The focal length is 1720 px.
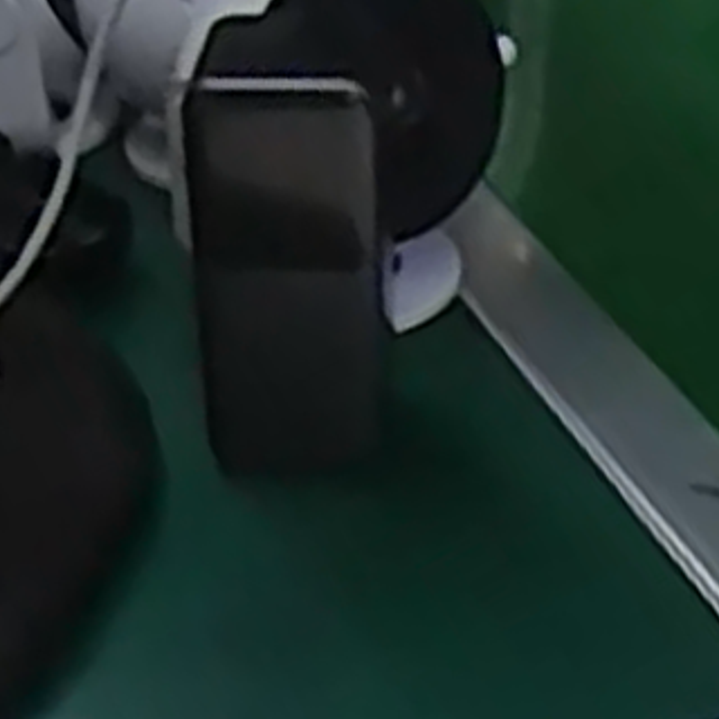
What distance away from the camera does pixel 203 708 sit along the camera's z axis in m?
0.449

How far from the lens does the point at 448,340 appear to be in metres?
0.599

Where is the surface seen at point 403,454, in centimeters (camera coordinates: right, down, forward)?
(1.4, 3.1, 56.1)

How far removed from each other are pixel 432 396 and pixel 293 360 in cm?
8.9

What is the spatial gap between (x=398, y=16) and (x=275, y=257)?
0.104m

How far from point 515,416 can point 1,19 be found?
9.78 inches

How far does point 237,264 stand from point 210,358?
0.032 meters

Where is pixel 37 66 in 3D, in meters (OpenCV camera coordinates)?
(-0.126, -0.114, 0.671)

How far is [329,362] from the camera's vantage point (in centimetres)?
50.9

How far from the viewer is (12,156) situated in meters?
0.682

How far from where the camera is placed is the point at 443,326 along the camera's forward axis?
60.1 cm

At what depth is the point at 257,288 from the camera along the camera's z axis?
1.608ft

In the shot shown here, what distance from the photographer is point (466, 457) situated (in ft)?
1.809

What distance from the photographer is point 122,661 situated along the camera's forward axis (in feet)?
1.495

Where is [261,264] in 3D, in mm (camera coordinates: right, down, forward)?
(-28, -27, 487)

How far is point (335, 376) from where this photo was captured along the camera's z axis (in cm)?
51.3

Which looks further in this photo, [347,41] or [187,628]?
[347,41]

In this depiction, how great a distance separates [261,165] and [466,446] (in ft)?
0.438
